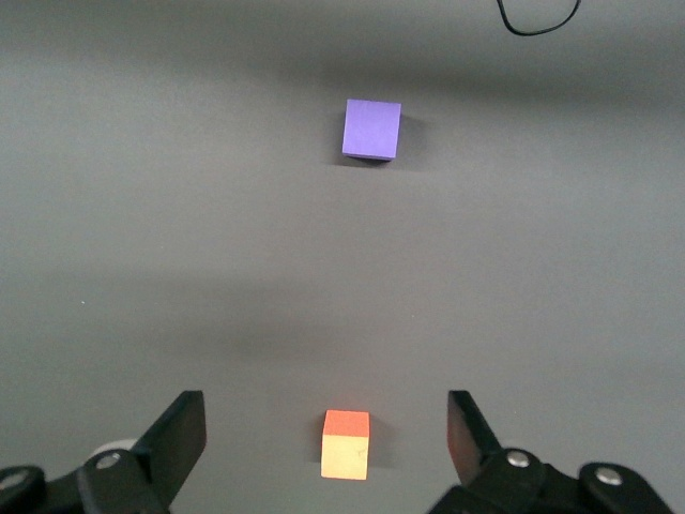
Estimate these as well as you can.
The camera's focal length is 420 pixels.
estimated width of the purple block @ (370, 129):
6.3 centimeters
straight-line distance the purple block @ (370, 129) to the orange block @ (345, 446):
39.5 centimeters
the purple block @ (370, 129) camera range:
46.7 centimeters
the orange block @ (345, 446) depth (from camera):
53.3 centimeters
